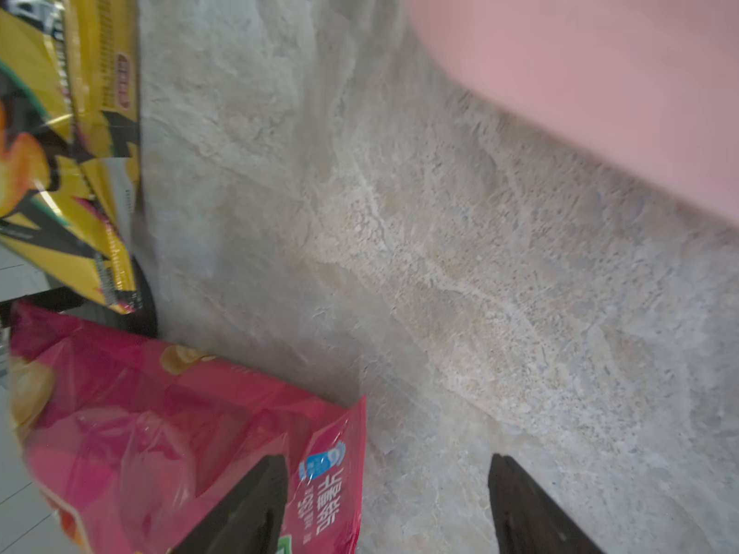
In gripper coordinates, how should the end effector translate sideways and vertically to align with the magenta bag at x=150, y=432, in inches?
Move the gripper 5.0in to the left and 1.9in down.

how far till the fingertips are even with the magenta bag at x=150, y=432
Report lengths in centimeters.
It's 5.1cm.

